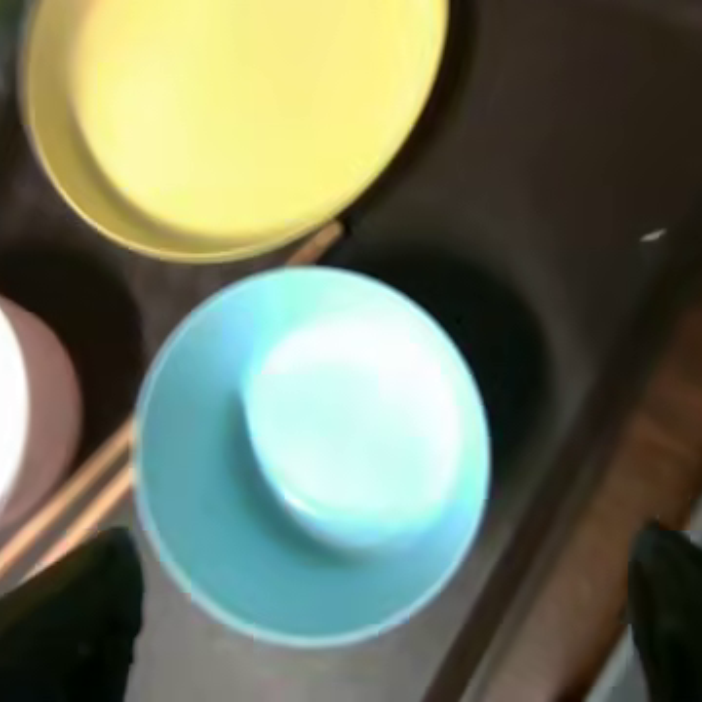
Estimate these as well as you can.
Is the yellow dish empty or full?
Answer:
It looks empty.
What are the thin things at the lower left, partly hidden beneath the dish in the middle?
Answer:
They are thin wooden sticks that look like chopsticks.
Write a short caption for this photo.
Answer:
Colorful round dishes and a pair of wooden sticks like chopsticks sit on a dark surface, seen from a gripper camera.
how far forward along the approach axis is the blue bowl @ <311, 449> relative to the finger tips
Roughly is fine. Don't use digits.
Answer:
fourteen centimetres
